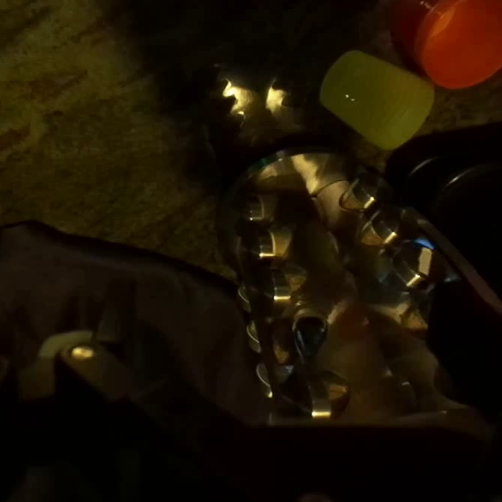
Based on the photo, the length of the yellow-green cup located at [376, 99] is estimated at 0.10 m.
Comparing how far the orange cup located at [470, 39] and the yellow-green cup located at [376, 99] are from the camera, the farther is the yellow-green cup.
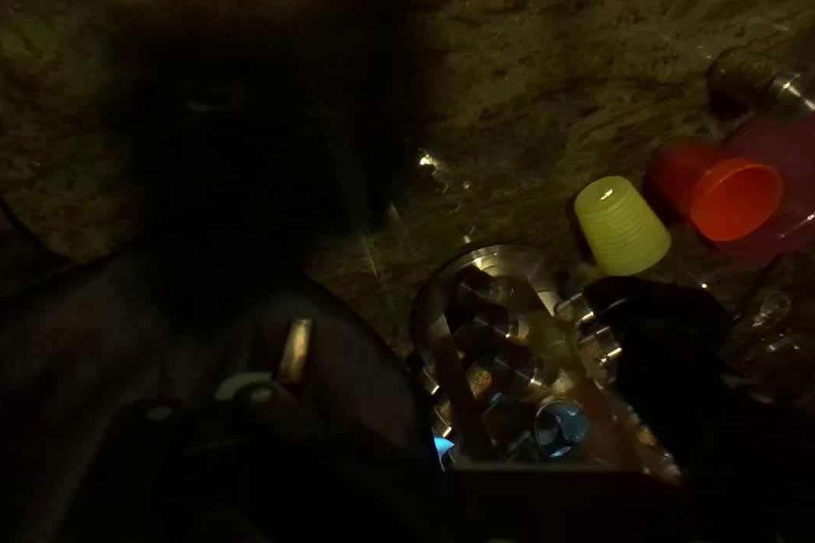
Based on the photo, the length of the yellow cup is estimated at 0.11 m.
